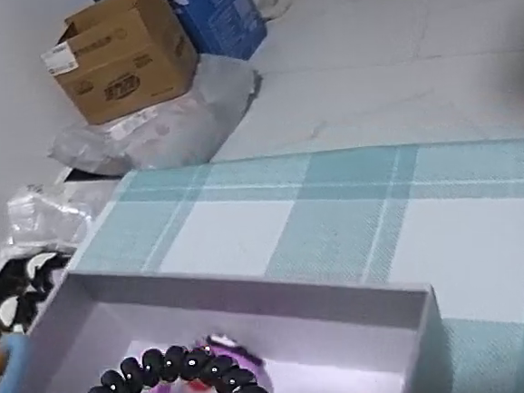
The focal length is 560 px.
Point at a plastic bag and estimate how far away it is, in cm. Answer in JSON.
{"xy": [179, 131], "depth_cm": 110.6}
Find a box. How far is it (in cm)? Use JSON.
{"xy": [124, 54], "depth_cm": 109.7}
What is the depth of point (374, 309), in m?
0.19
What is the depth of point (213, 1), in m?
1.25
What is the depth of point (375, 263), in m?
0.27
